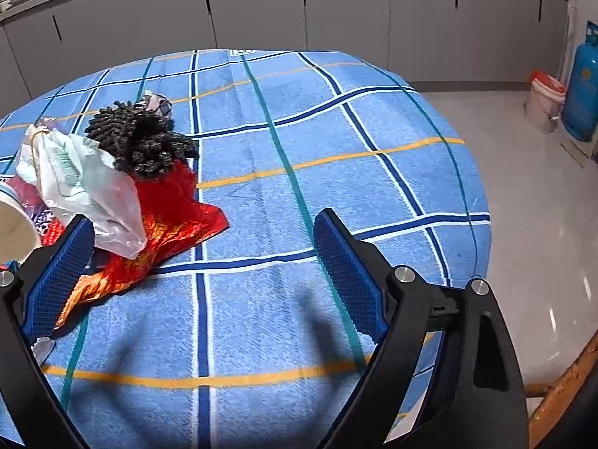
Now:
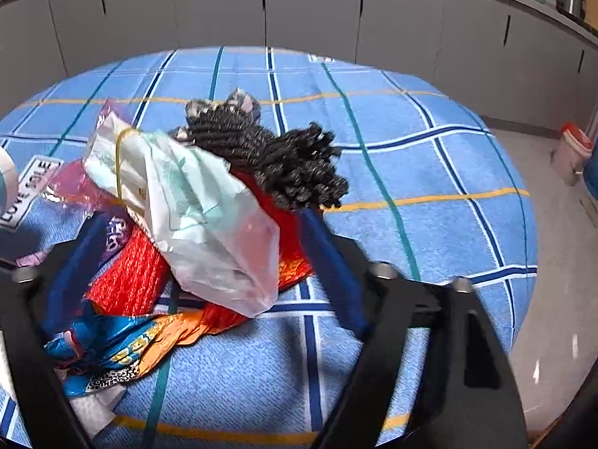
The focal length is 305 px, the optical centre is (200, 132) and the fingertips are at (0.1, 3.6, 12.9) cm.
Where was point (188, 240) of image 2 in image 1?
[76, 202]
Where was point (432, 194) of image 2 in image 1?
[335, 155]
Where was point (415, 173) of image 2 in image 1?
[320, 139]
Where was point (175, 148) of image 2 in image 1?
[60, 137]
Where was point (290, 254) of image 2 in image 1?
[175, 219]
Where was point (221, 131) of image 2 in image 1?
[107, 124]
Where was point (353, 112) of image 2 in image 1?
[263, 94]
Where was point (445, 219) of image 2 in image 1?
[347, 176]
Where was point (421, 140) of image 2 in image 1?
[330, 108]
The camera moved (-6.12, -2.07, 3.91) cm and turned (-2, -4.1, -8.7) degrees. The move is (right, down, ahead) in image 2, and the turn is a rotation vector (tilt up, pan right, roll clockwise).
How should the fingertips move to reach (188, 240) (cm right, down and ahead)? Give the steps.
Same point in image 1: (76, 202)
Lens distortion: too large to triangulate
Depth ≈ 11.7 cm
Right of the camera ≈ -0.5 cm
Down from the camera ≈ 4.3 cm
From the fingertips = (right, down, depth) − fingertips = (-0.5, 4.3, 11.7) − (0.1, 3.6, 12.9) = (-0.6, 0.7, -1.2) cm
If I closed now, would that point be between the fingertips? yes
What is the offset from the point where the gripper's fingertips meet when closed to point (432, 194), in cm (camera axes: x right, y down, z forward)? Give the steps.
Same point in image 1: (335, 155)
Lens distortion: too large to triangulate
Depth ≈ 19.0 cm
Right of the camera ≈ 18.8 cm
Down from the camera ≈ 5.0 cm
From the fingertips = (right, down, depth) − fingertips = (18.8, 5.0, 19.0) − (0.1, 3.6, 12.9) = (18.7, 1.4, 6.1) cm
If I closed now, would that point be between the fingertips? no
